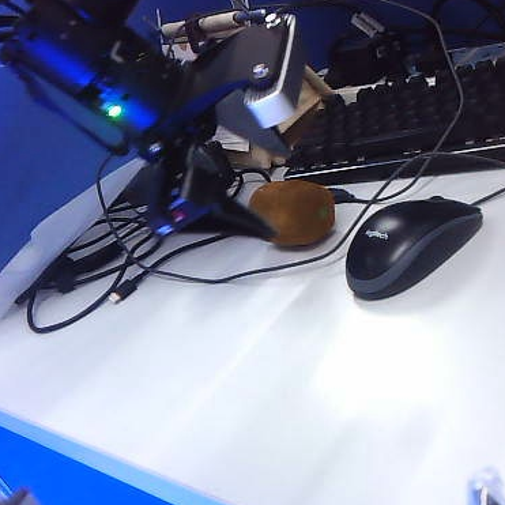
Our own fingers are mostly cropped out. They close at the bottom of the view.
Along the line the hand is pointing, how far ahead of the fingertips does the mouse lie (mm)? Roughly 285 millimeters
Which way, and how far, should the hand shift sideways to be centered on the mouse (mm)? 67 millimeters right
